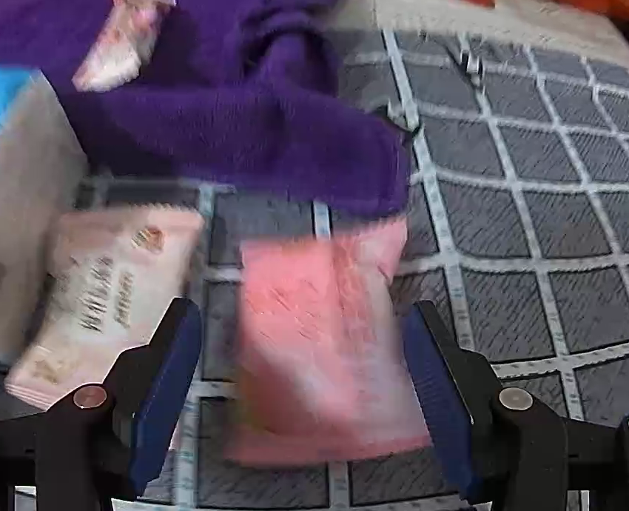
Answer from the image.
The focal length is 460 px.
range to the spot at (x=295, y=1) ... 171 millimetres
the spot at (x=118, y=36) vs the spot at (x=225, y=35) nearer camera ... The spot at (x=118, y=36)
measured depth of the spot at (x=15, y=253) ... 118 millimetres
camera-to-spot at (x=64, y=275) distance ... 124 millimetres
the spot at (x=9, y=189) z distance from camera ... 111 millimetres
the spot at (x=121, y=41) depth value ... 164 millimetres
